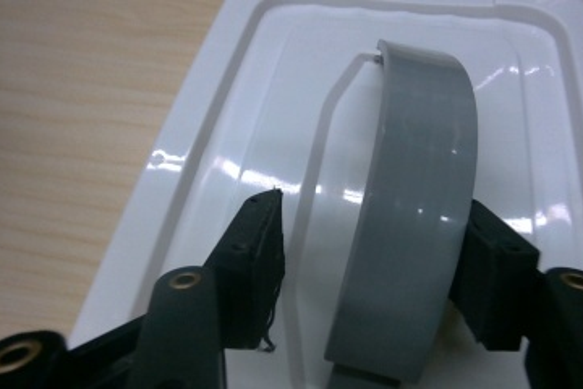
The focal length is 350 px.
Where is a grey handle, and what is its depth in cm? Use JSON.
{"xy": [413, 219], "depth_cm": 8.0}
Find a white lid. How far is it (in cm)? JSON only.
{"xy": [553, 162], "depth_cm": 13.1}
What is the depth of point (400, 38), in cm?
16.3
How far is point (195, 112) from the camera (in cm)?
14.6
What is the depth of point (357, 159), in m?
0.14
